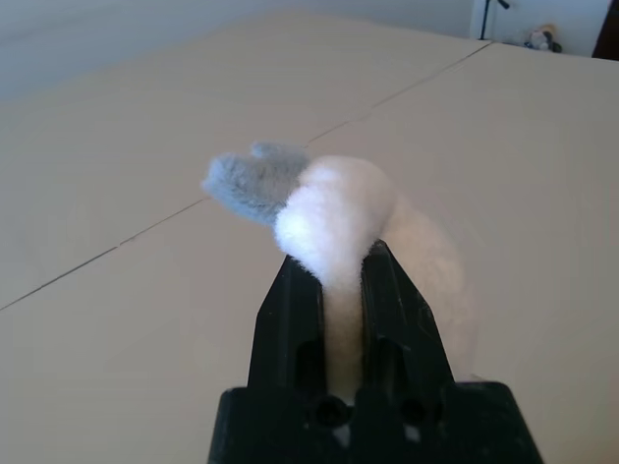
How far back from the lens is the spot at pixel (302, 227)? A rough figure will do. 4 inches
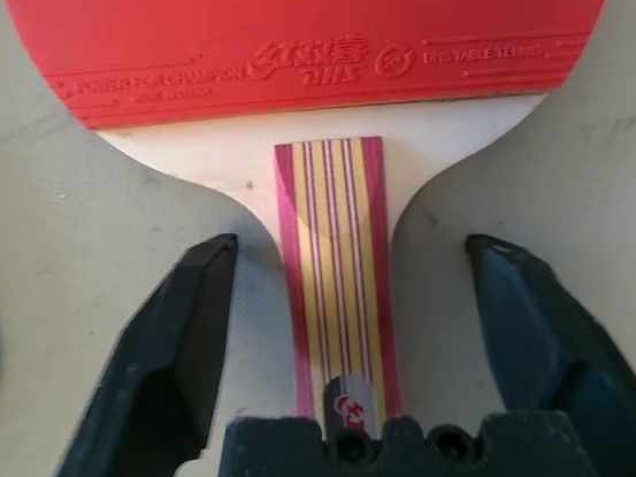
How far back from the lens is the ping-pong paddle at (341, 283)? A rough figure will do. 4 inches
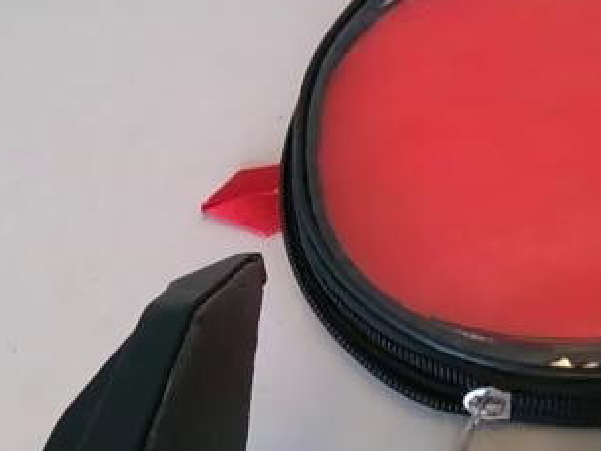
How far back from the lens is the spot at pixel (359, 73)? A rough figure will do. 10 inches
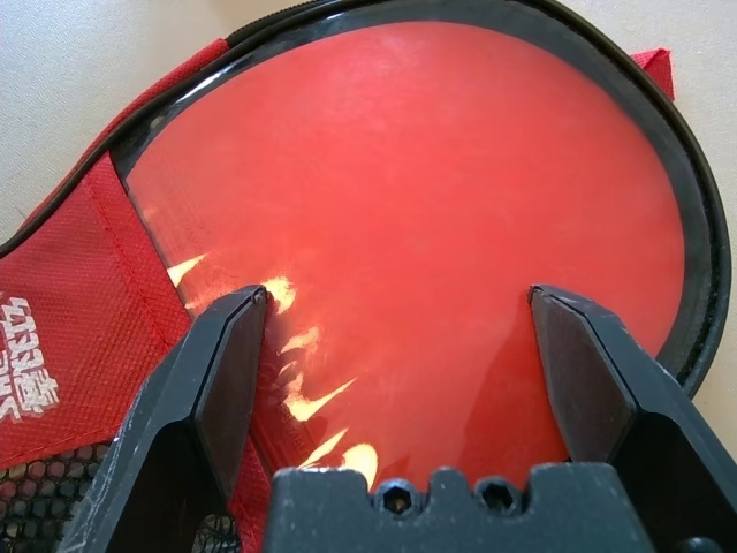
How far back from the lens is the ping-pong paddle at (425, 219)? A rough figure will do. 5 inches
